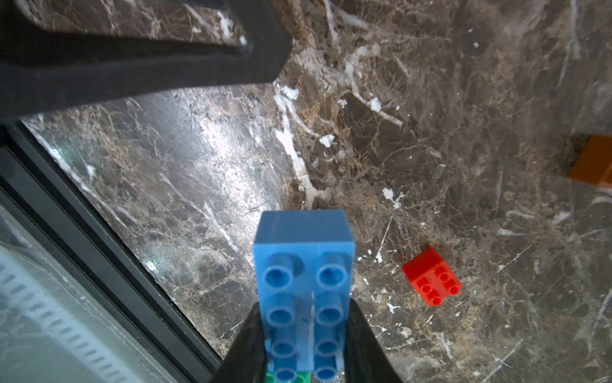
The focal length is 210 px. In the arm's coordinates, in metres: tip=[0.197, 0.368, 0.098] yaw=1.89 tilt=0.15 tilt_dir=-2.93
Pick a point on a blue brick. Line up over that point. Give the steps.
Blue brick: at (304, 244)
Going straight down, the gripper lands at: (306, 313)
Gap right in the image: about -0.002 m
Gap up in the image: about 0.043 m
Image right, in the arm's axes = (cos(yaw), sin(yaw)) = (cos(1.89), sin(1.89)) = (-0.314, 0.949)
Image up, in the arm's axes = (-sin(yaw), cos(yaw)) = (-0.949, -0.314)
Move = gap right * image right + gap up * image up = -0.002 * (-0.314, 0.949) + 0.043 * (-0.949, -0.314) = (-0.040, -0.015) m
Goal = tip + move = (0.197, 0.368) + (-0.040, -0.015) = (0.157, 0.353) m
Distance to move = sqrt((-0.040)^2 + (-0.015)^2) = 0.043 m
Lined up before the move (within 0.02 m)? 0.043 >= 0.02, so no
